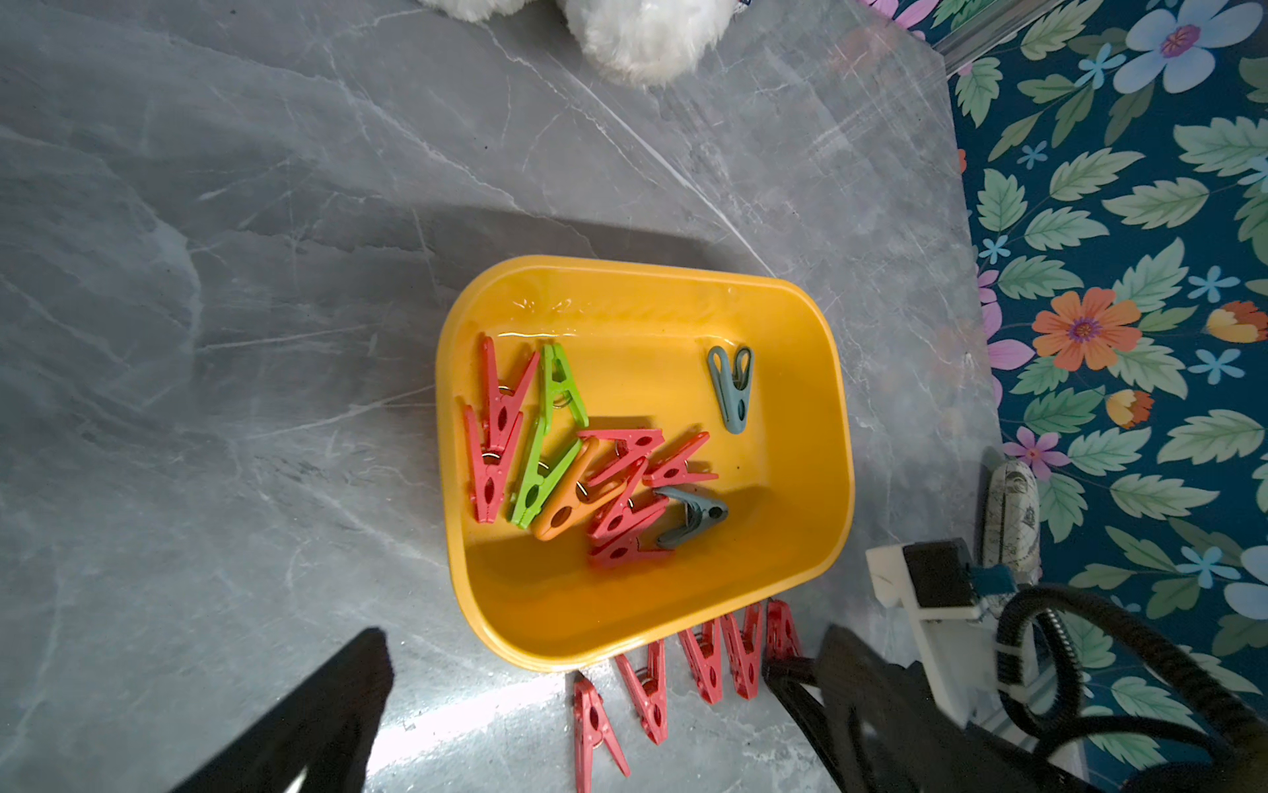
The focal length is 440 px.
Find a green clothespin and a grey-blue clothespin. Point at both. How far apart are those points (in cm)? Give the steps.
Green clothespin: pixel (535, 486), depth ≈ 23.9 cm
Grey-blue clothespin: pixel (733, 384), depth ≈ 30.9 cm
Gap in the image plane ≈ 13.7 cm
Depth gap = 30.9 - 23.9 = 7.0 cm
Straight-line distance = √(gap in the image plane² + depth gap²) = √(13.7² + 7.0²) = 15.4 cm
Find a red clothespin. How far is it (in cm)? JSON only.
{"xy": [596, 733], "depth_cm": 23.9}
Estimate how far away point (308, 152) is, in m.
0.21
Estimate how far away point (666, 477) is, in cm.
27.3
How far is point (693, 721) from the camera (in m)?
0.28
